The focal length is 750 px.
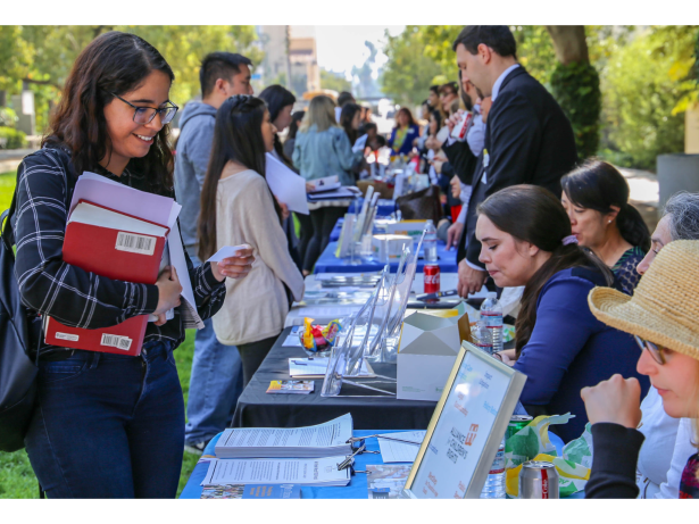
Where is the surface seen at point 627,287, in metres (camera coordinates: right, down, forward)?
(1.07, 0.10, 2.91)

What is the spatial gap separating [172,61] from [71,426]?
27.5m

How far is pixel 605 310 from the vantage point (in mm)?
1468

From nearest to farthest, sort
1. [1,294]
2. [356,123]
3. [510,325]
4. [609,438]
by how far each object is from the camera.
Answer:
[609,438], [1,294], [510,325], [356,123]

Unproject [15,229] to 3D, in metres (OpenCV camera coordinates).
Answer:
(-0.71, -0.07, 1.60)

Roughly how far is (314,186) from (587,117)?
685 centimetres

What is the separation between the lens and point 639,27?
23327mm

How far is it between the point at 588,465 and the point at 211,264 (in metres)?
1.09

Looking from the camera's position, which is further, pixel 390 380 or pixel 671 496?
pixel 390 380

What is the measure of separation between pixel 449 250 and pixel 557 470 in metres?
3.41

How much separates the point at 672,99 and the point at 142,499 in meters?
20.4

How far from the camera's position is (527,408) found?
2.36 meters

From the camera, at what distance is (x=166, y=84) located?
70.1 inches

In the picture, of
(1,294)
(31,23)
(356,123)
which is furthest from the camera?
(356,123)

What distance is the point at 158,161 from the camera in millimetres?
1973

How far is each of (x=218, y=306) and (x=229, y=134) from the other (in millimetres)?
1450

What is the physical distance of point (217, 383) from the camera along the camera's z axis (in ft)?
12.6

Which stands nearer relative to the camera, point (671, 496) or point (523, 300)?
point (671, 496)

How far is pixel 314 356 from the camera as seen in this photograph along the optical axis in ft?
8.99

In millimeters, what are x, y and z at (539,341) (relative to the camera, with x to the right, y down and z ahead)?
(587, 246, 2328)

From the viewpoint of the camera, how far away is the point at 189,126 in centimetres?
417

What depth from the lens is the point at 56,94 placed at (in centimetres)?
3737

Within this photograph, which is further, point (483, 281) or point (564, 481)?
point (483, 281)
